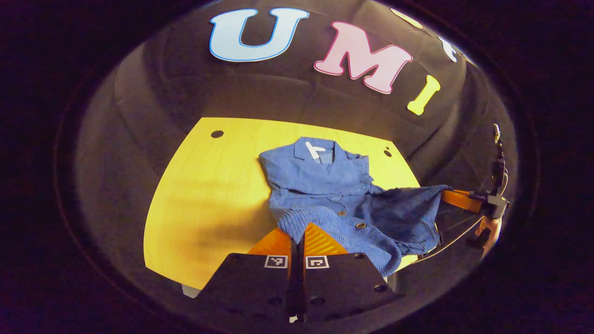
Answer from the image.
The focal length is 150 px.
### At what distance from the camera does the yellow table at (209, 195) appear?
35 centimetres

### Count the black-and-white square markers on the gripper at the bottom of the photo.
Two markers

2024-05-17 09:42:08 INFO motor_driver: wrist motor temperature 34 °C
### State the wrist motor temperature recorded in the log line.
The wrist motor temperature was 34 °C.

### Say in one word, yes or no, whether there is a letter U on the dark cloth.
Yes

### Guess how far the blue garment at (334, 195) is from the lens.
42 centimetres

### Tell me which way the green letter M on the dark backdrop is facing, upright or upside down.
The M is pink, and it's upright.

